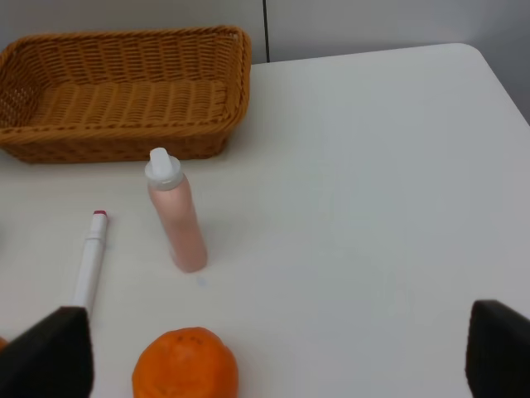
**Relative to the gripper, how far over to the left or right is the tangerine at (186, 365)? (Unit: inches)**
Left by 2.2 in

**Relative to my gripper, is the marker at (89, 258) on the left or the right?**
Left

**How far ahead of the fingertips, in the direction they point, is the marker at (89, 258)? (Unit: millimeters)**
303 mm

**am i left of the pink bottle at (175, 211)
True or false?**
False

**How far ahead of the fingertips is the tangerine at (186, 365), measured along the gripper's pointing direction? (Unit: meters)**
0.172 m

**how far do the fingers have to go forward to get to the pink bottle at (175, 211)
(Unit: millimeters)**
244 mm

